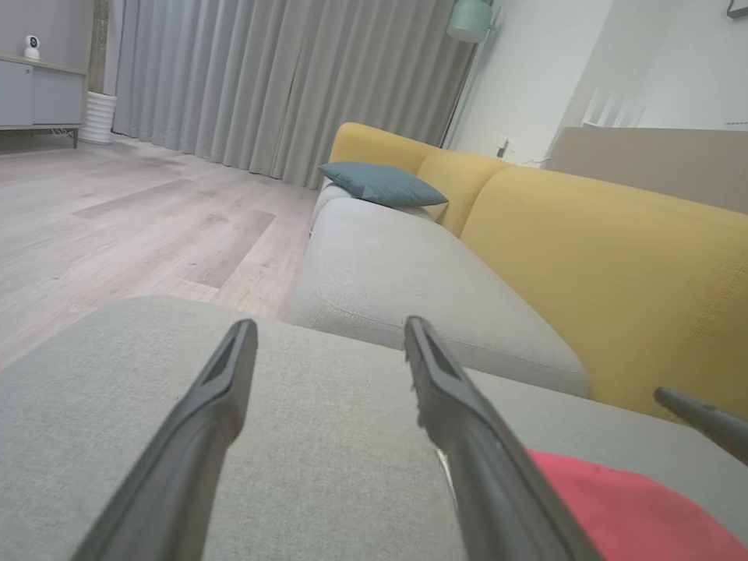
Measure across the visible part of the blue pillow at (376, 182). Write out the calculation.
True size ~ 64.9 cm
Edges: (319, 167), (447, 202)
Size in the image = sqrt((447 - 319)**2 + (202 - 167)**2) = 133 px
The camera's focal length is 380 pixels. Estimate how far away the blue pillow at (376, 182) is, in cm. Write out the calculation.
Depth = focal length * true size / size in the image = 380 * 64.9 / 133 = 185.4 cm
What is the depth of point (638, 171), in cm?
117.9
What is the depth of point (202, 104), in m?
3.458
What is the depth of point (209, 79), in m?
3.373
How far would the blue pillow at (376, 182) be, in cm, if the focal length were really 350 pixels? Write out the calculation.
Depth = focal length * true size / size in the image = 350 * 64.9 / 133 = 170.8 cm
